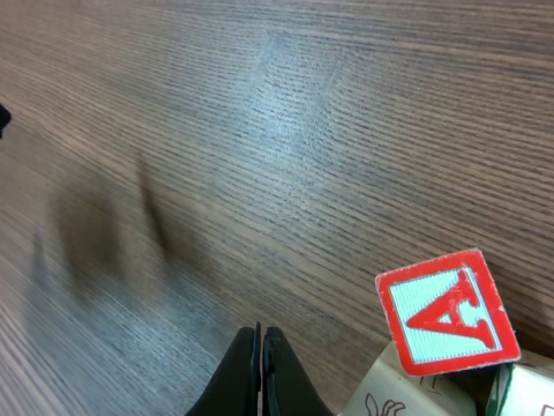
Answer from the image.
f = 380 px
In this picture, how far from the camera is the point at (206, 97)?
(A) 6 cm
(B) 11 cm
(C) 34 cm
(D) 19 cm
(D) 19 cm
Which is nearer to us in this shot, the point at (342, 290) or the point at (148, 105)?
(A) the point at (148, 105)
(B) the point at (342, 290)
(B) the point at (342, 290)
In this photo, does the point at (30, 67) lie less than 13 cm from the point the shot was taken from?
(A) Yes
(B) No
(B) No
Looking at this photo, would you say the point at (149, 265) is nearer to the camera than the point at (23, 192)?
(A) Yes
(B) No
(A) Yes
